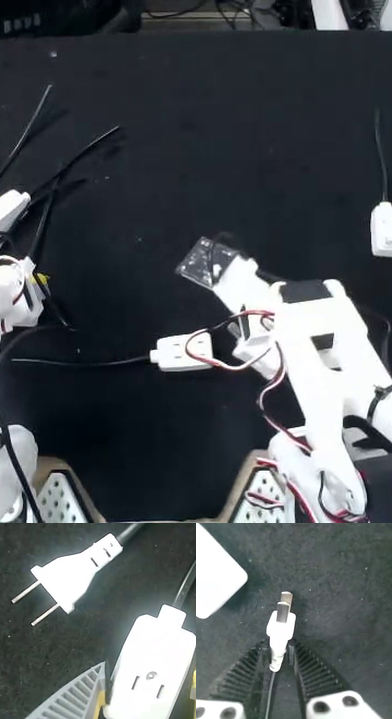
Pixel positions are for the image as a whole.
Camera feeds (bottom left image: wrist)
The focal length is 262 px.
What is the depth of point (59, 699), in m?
0.098
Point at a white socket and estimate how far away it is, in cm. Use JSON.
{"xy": [155, 643], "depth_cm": 12.0}
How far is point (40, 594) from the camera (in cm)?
12.9
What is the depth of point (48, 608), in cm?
13.0
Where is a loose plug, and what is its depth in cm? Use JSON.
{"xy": [72, 570], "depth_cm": 11.8}
